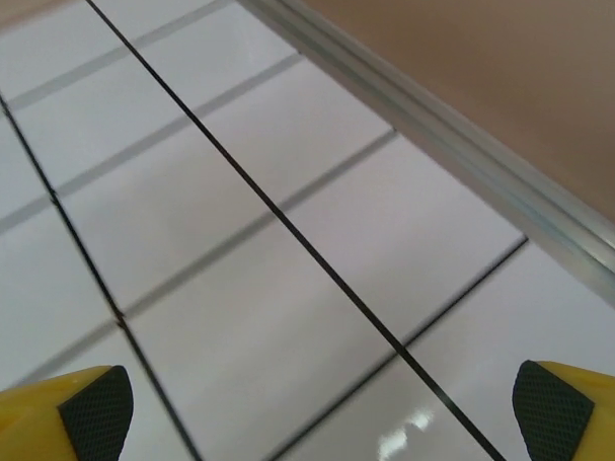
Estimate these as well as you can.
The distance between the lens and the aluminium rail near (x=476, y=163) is 9.2 inches.
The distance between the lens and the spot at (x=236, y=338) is 7.8 inches.
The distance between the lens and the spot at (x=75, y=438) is 2.9 inches.
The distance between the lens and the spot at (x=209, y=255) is 8.7 inches.
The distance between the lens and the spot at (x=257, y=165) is 9.9 inches.
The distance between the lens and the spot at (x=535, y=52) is 8.6 inches.
